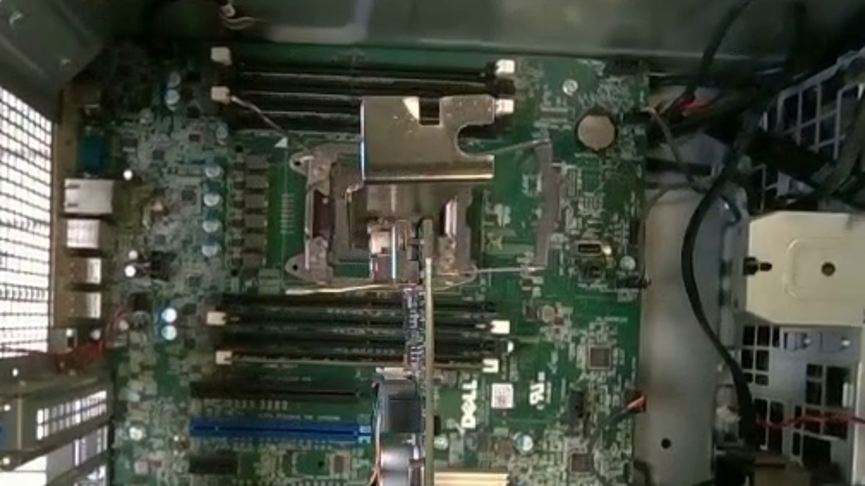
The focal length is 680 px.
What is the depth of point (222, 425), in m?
0.361
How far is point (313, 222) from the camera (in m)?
0.360
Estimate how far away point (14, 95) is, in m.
0.273
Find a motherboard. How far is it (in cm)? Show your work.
Pixel: (253, 342)
Edges: (105, 334), (637, 324)
Span in pixels = √((637 - 105)² + (334 - 324)²) = 532 px
Physical span ≈ 28.6 cm
Depth = focal length × physical span / span in pixels = 680 × 28.6 / 532 = 36.6 cm
